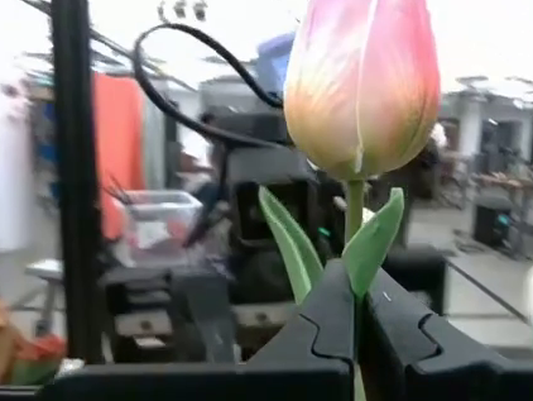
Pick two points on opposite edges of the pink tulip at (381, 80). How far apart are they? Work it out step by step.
Real span ≈ 3.6 cm
Edge pixels: (287, 80), (438, 80)
Span in the image = 438 − 287 = 151 px
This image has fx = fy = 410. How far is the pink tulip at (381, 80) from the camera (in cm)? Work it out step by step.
Depth = focal length × real span / span in the image = 410 × 3.6 / 151 = 9.8 cm
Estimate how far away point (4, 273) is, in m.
3.338
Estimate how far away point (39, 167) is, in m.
4.178
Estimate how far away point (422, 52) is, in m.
0.092
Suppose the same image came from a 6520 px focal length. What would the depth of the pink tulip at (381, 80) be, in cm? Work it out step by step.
Depth = focal length × real span / span in the image = 6520 × 3.6 / 151 = 155.4 cm
